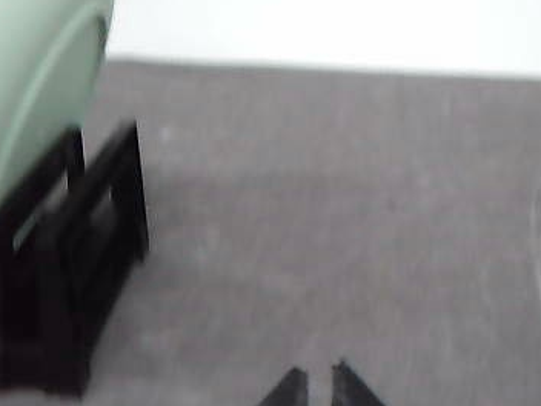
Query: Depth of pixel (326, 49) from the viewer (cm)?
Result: 69.7cm
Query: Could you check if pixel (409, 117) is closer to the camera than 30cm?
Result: no
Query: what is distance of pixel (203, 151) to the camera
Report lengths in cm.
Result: 52.2cm
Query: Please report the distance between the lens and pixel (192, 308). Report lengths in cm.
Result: 35.5cm
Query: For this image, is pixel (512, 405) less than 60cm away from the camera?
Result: yes
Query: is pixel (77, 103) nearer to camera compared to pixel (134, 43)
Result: yes
